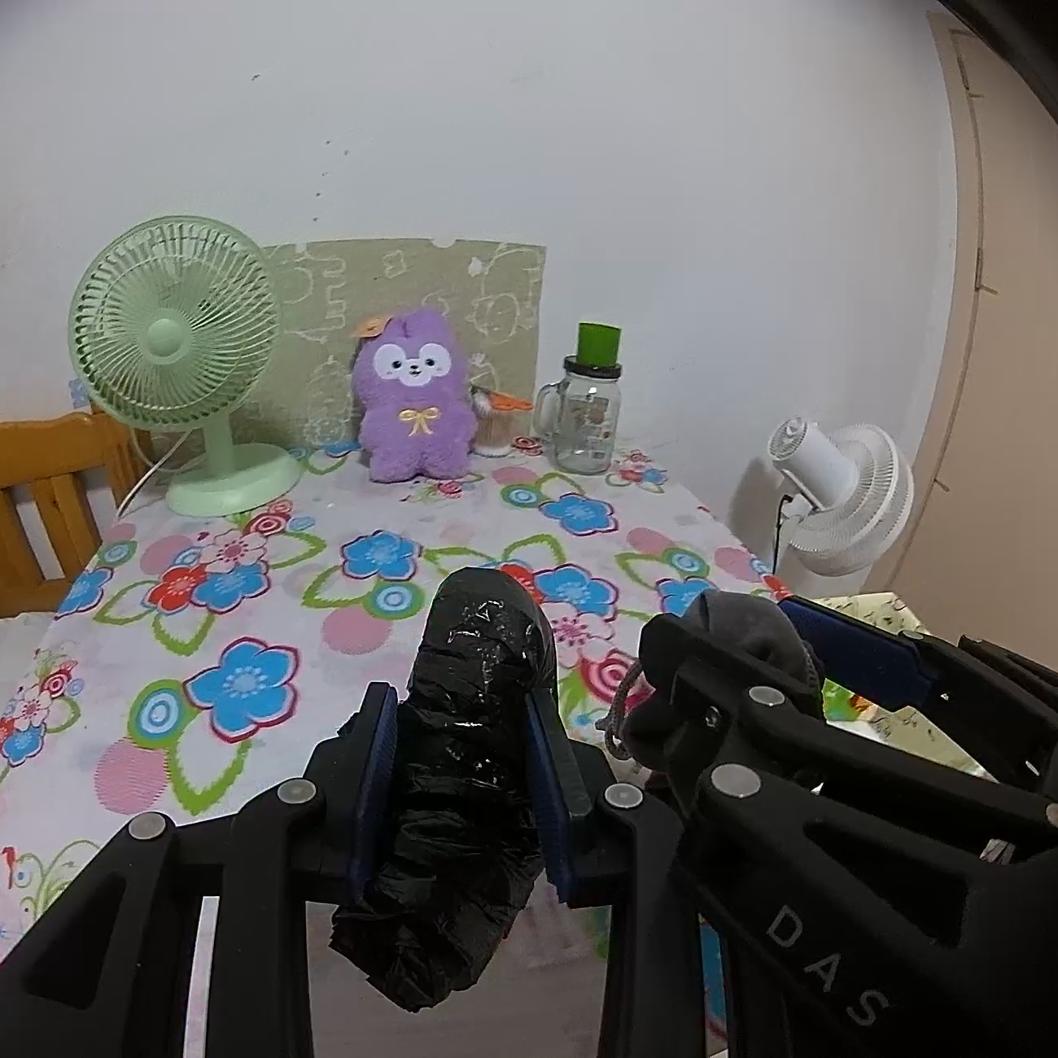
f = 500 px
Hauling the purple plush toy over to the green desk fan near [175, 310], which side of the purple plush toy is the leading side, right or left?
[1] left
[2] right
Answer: [1] left
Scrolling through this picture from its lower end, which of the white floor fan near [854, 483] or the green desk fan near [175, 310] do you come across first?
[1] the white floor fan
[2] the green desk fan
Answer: [1] the white floor fan
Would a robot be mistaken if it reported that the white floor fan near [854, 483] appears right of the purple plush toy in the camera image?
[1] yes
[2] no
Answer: [2] no
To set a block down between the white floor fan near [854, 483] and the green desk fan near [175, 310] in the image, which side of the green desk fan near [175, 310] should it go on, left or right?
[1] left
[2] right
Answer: [2] right
